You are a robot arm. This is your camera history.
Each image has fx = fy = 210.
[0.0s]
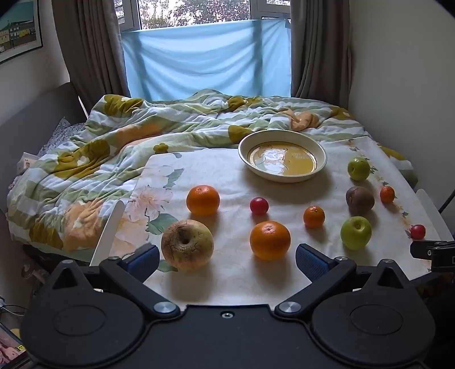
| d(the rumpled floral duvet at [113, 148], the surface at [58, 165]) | 11.8 inches |
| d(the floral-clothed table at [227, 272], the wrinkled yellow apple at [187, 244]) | 2.9 inches |
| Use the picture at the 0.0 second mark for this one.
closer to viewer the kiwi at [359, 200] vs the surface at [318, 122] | the kiwi at [359, 200] |
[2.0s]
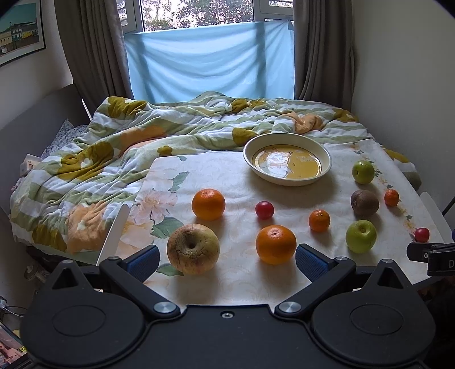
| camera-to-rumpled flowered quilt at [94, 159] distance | 35.2 inches |
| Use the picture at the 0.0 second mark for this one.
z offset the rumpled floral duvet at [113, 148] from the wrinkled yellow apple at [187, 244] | 25.8 inches |
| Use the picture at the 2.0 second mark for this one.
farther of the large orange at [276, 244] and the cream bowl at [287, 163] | the cream bowl |
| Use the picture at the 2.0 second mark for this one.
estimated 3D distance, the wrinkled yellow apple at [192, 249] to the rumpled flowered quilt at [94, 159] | 36.1 inches |
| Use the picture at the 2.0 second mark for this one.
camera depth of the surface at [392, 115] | 33.7 inches |
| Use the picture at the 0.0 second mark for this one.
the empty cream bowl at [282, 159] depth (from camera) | 18.6 inches |
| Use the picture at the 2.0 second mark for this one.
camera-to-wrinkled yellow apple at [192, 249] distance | 10.5 inches |
